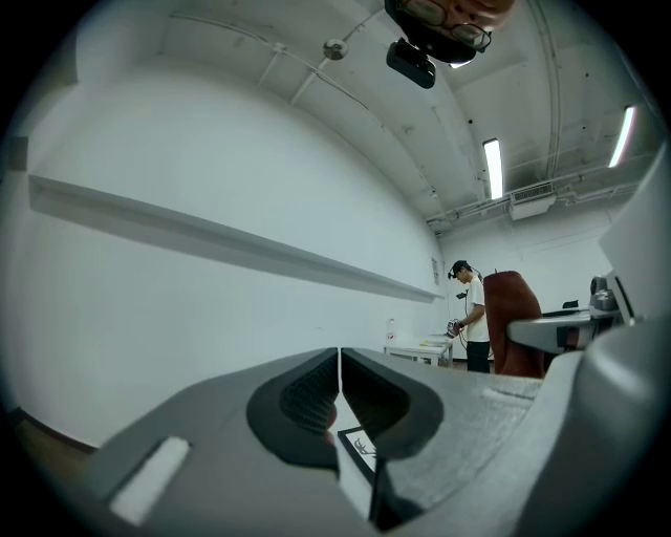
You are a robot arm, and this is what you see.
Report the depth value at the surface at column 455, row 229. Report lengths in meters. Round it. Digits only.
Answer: 3.2
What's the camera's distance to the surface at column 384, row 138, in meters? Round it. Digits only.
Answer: 1.6
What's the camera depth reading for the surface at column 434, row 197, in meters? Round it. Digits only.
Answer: 2.1
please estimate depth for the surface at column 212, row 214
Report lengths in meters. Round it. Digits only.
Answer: 0.6
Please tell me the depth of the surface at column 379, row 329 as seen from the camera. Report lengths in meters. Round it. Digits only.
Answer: 1.5
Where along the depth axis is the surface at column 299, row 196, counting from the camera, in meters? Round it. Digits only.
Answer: 1.0
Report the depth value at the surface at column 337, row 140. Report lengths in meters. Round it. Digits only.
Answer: 1.5
